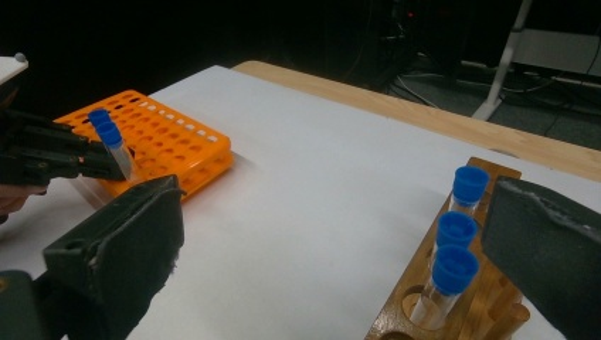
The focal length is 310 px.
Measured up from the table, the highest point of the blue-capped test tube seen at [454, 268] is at 12.4 cm.
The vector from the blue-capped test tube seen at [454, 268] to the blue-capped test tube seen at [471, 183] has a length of 5.5 cm.
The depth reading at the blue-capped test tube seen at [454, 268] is 12.6 cm.
